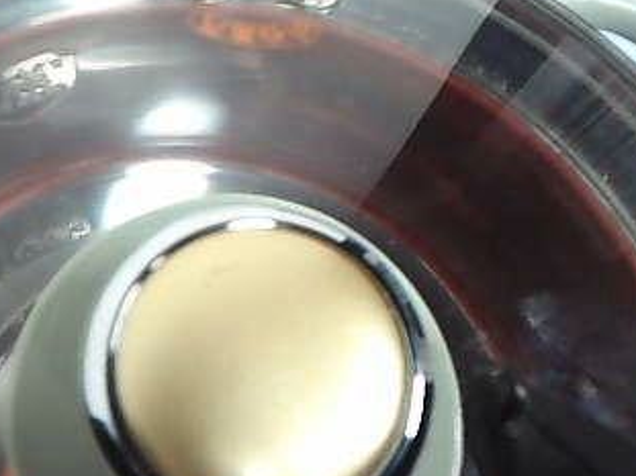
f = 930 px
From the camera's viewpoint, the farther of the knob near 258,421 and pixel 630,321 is pixel 630,321.
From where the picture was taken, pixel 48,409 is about 4.9 inches away.
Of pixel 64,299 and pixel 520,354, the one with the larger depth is pixel 520,354.
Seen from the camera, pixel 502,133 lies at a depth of 8.7 inches.
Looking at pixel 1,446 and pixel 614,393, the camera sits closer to pixel 1,446.
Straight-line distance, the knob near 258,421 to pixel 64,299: 1.4 inches.
